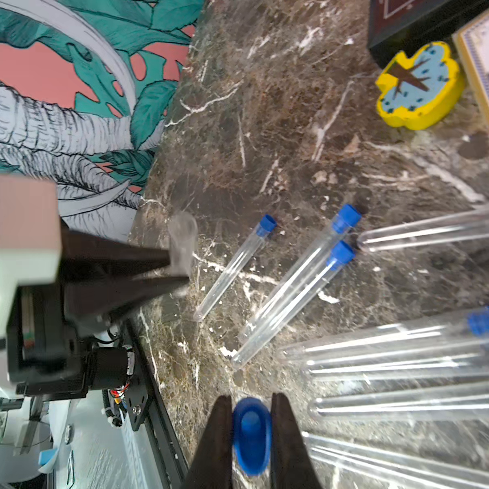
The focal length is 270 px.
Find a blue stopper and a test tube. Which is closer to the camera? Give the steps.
Blue stopper: pixel (349, 216), depth: about 20.8 cm
Test tube: pixel (257, 238), depth: about 29.4 cm
Comparison: 20.8 < 29.4
Answer: blue stopper
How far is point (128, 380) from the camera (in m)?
0.461
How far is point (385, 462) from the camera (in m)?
0.168
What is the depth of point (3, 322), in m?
0.140
